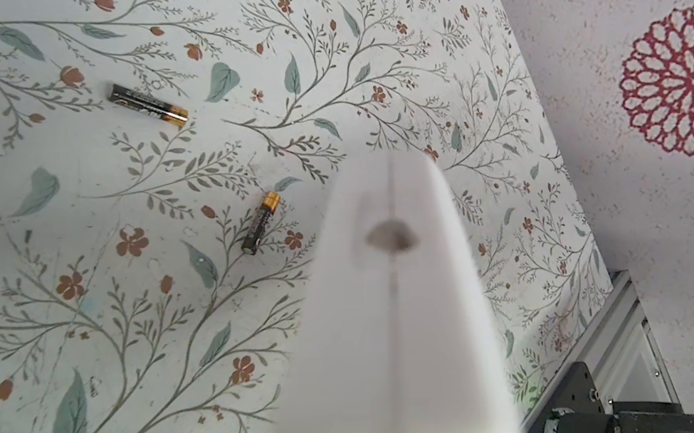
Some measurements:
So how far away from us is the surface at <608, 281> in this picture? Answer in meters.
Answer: Around 0.624 meters.
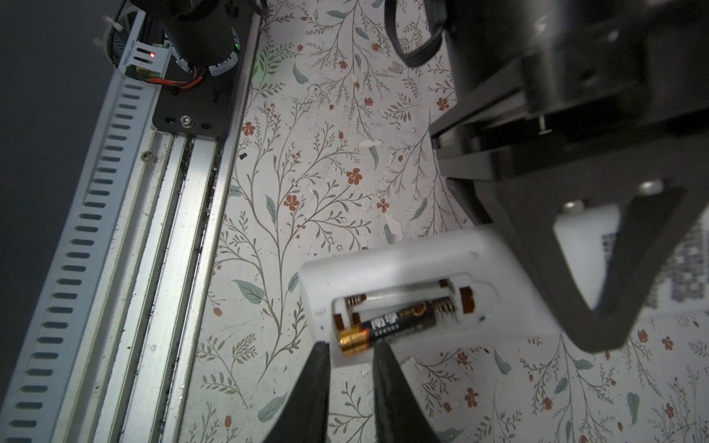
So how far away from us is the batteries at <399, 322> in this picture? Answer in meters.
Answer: Around 0.107 meters.
